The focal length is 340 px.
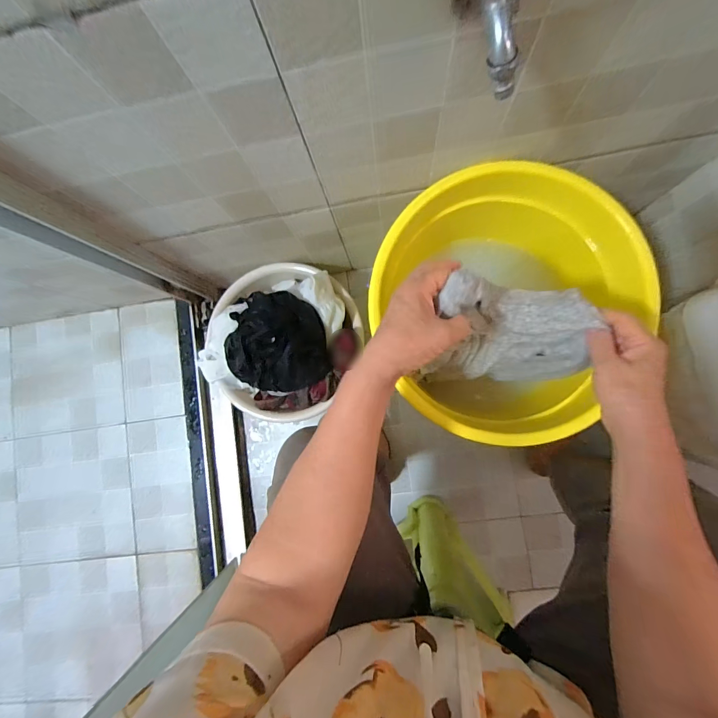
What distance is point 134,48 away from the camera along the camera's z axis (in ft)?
0.871

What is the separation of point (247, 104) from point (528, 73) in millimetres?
274

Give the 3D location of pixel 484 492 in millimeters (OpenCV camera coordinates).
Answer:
(283, 300, 772)

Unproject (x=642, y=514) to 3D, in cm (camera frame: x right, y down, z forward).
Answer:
(24.3, 13.4, 29.4)

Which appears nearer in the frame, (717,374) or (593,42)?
(593,42)

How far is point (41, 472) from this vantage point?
864mm

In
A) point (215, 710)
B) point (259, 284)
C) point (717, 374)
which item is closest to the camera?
point (215, 710)

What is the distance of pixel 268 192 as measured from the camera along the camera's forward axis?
48.0 cm

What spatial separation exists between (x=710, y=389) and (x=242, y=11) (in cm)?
62.2

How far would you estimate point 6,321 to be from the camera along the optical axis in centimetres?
84.8

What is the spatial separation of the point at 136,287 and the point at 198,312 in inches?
7.60

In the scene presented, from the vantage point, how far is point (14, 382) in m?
0.878

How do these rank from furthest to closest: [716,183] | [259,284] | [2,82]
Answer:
1. [259,284]
2. [716,183]
3. [2,82]

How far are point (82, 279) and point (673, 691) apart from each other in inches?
43.35

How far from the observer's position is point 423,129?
0.393m

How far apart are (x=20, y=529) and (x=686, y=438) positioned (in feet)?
4.495

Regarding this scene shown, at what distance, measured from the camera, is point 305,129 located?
37.1 centimetres

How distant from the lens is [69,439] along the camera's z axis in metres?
0.874

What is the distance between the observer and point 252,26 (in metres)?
0.263

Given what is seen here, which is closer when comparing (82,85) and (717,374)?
(82,85)

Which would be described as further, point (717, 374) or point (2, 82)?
point (717, 374)

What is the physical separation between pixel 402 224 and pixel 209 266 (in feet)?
1.378

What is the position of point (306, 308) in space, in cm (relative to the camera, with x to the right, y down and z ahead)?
(-9.6, -9.2, 62.2)
